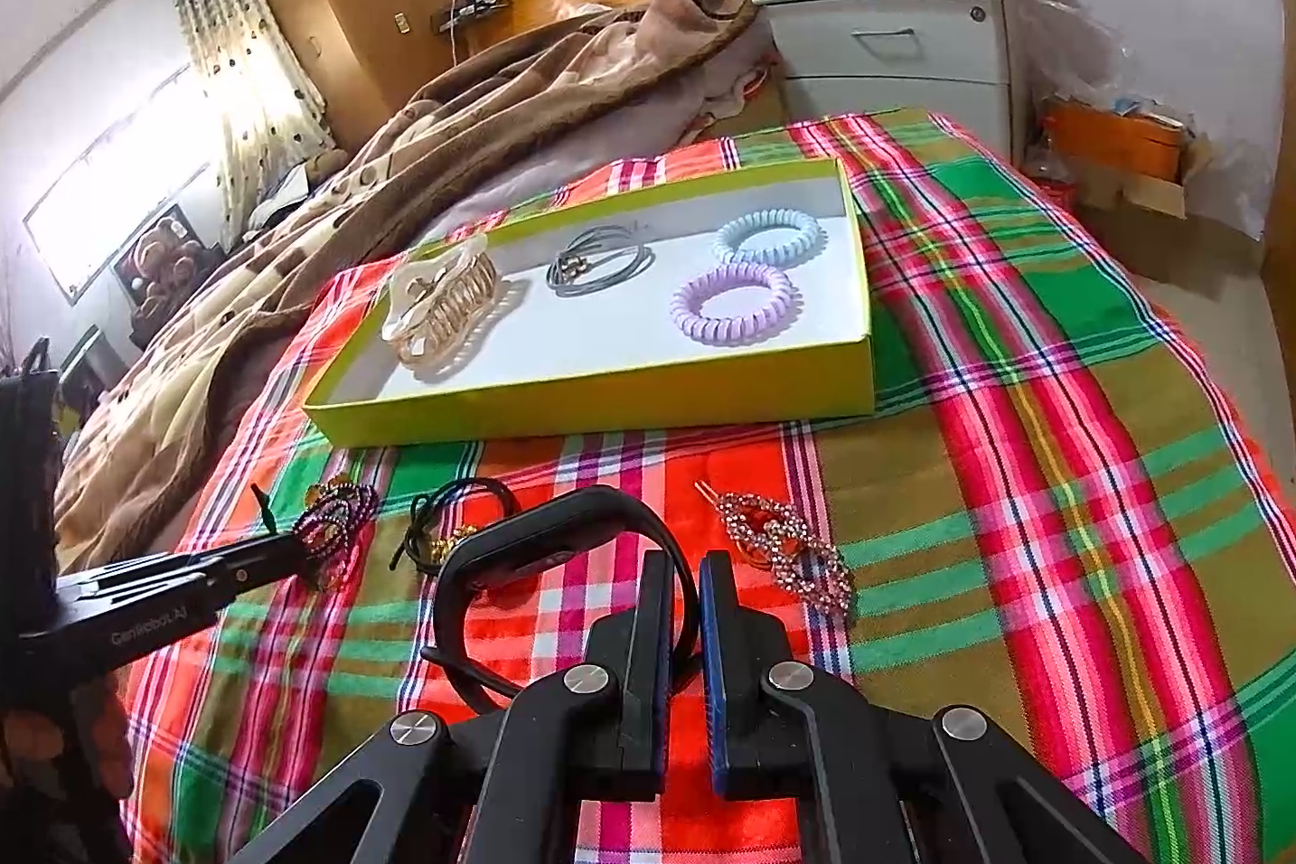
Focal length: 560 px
Prompt: If this photo were mirrored by mistake, on which side of the black wristband at [541, 546] would the rhinestone hair clip at [788, 546] appear, right or left?
Response: Left.

Prompt: If the camera swivels sideways, in which direction, right or left, does the grey nightstand at [900, 48] get centred before it is lost?
Response: Right.

Prompt: Put a dot at the midpoint of the grey nightstand at [900, 48] and the black wristband at [541, 546]: is the grey nightstand at [900, 48] to the dot's right or left?
Response: Right.

